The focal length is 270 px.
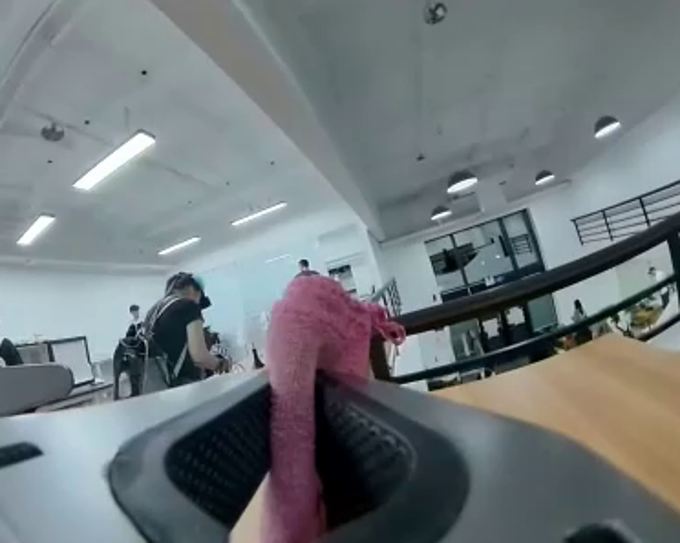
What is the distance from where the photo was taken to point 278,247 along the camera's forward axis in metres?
6.12

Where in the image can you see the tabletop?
(653, 419)

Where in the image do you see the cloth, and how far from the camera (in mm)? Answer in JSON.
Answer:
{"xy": [306, 364], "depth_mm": 101}

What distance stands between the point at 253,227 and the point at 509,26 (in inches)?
233.34

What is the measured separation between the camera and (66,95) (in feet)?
5.48

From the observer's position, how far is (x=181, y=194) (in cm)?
458.0

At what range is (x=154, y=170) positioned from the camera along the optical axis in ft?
11.83

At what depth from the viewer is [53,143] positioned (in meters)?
2.13

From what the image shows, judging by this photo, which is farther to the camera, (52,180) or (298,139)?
(52,180)

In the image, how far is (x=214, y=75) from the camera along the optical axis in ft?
7.86

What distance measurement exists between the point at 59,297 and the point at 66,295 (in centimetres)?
16.3

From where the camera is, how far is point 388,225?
6.82m

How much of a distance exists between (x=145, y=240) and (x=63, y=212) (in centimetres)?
214.0

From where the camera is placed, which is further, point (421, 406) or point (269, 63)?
point (269, 63)

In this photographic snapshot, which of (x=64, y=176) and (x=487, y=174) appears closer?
(x=64, y=176)

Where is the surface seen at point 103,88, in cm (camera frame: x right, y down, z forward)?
(-245.6, -190.0, 185.7)

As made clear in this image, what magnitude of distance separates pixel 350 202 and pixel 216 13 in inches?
113.83

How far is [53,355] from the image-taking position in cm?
161.7

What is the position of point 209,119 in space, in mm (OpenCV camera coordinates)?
(-1705, -2015, 3047)
